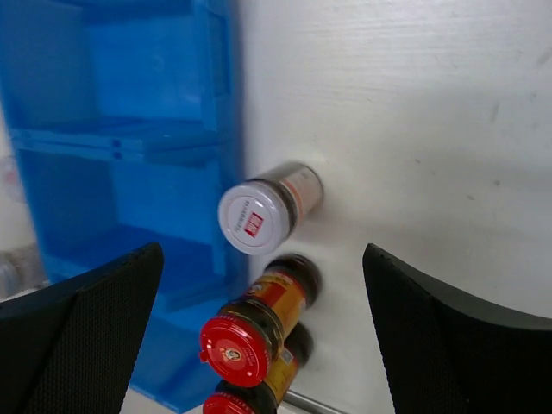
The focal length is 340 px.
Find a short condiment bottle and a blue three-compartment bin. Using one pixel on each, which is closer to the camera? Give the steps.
Short condiment bottle: at (261, 210), depth ≈ 26.6 cm
Blue three-compartment bin: at (119, 90), depth ≈ 41.7 cm
Depths: 26.6 < 41.7
Closer: short condiment bottle
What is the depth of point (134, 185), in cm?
45.9
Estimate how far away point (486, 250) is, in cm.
29.0
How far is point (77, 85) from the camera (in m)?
0.42
